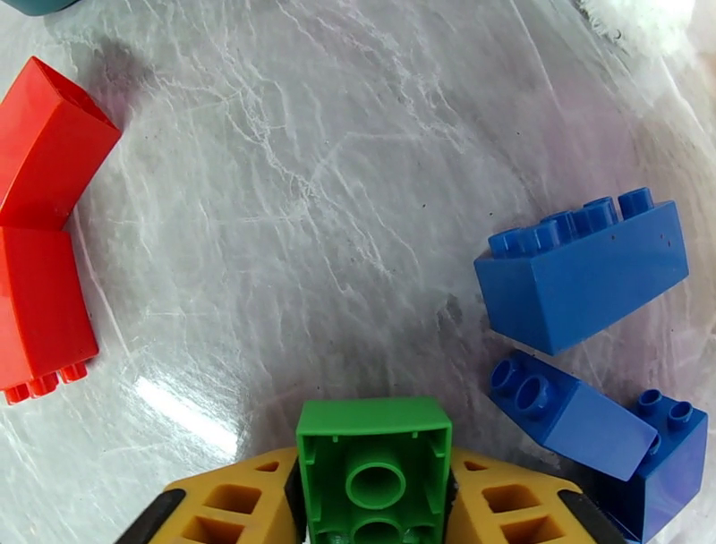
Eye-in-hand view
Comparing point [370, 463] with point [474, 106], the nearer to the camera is point [370, 463].
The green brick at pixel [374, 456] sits 71 millimetres from the camera.
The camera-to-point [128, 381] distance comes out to 88 millimetres.
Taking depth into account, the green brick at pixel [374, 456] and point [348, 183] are 63 millimetres apart.
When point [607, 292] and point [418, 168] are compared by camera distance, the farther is point [418, 168].
